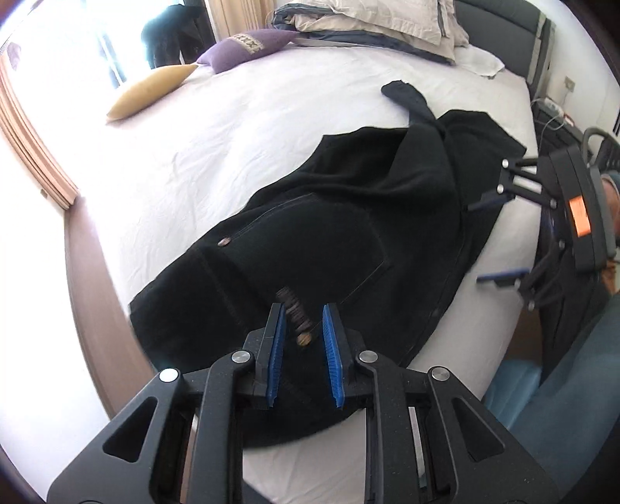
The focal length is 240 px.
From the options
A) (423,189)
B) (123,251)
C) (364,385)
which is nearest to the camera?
(364,385)

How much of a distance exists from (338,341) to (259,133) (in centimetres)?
49.0

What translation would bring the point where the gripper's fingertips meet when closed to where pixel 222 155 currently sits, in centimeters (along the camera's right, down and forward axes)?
(-16.9, -23.4, 31.2)

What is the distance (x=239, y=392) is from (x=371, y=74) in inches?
33.46

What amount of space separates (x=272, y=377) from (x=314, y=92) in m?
0.673

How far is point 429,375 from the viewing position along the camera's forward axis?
0.064 m

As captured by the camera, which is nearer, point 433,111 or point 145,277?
point 145,277

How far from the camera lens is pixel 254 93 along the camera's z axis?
58.1 cm

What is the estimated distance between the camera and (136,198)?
1.360ft

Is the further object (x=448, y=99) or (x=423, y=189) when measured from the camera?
(x=448, y=99)

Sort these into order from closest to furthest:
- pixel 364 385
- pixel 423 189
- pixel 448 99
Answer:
pixel 364 385, pixel 423 189, pixel 448 99

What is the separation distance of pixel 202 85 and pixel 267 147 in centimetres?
59.2

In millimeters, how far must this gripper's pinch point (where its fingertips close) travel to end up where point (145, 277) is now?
318

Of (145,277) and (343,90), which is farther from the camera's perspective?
(343,90)

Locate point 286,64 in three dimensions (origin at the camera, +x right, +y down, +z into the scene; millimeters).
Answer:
(-70, -703, 694)

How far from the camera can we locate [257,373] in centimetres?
7.0

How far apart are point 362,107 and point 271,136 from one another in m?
0.235

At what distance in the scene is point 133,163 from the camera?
19.14 inches

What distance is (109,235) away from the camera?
378 millimetres

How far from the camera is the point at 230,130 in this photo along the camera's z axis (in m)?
0.487

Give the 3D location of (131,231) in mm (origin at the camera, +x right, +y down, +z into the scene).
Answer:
(-332, -42, 372)

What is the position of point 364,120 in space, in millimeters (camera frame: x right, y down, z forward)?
(130, -293, 463)

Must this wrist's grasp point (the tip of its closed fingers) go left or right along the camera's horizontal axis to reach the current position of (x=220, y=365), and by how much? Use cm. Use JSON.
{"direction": "left", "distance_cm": 2.7}

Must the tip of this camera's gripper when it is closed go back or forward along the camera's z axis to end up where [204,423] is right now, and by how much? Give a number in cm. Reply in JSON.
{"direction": "back", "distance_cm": 8.6}

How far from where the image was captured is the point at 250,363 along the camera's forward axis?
2.84 inches

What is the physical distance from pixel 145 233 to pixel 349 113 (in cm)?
49.6

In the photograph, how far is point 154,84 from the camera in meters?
0.626
